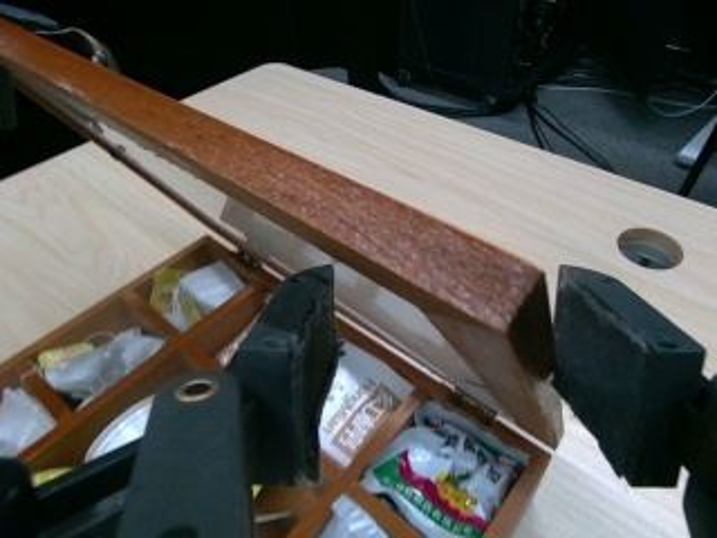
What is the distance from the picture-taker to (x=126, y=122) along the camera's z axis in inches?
4.73

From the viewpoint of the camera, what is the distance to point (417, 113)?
0.55 m

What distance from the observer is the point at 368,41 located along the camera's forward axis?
1.62 m

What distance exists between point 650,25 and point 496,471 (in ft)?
5.66

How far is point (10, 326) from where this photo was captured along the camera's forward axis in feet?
1.23

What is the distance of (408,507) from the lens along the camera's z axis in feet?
0.68

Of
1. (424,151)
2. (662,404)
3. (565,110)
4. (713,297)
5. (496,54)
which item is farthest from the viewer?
(565,110)

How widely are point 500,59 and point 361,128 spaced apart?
130.5cm

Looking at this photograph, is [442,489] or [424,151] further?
[424,151]

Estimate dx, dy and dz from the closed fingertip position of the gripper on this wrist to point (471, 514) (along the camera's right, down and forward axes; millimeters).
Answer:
(30, 99, 93)

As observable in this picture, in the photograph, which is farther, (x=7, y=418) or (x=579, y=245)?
(x=579, y=245)

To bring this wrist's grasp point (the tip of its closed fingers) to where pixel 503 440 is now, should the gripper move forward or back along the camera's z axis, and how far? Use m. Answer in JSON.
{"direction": "forward", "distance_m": 0.108}

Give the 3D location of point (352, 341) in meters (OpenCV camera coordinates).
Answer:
(-0.002, 0.040, 0.269)

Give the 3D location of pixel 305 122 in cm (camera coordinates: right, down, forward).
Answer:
(-5.8, -16.6, 55.6)

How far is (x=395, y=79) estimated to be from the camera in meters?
1.83

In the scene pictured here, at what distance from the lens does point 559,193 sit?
1.405ft

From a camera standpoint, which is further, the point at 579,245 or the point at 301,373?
the point at 579,245

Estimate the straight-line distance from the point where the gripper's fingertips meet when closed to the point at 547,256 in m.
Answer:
0.29

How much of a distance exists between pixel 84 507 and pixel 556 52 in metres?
2.07

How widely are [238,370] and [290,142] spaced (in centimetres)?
48.5

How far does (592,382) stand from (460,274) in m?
0.03

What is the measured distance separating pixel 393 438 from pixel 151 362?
0.453 feet

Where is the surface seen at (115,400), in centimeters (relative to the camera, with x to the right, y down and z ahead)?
(-12.3, 6.7, 26.0)

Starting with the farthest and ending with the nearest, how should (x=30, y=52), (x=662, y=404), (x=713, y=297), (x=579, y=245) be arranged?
(x=579, y=245)
(x=713, y=297)
(x=30, y=52)
(x=662, y=404)

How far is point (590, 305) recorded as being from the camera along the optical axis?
0.08 m

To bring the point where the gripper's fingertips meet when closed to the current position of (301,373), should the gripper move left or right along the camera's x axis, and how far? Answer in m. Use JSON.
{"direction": "left", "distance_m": 0.027}

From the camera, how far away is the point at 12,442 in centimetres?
26.7
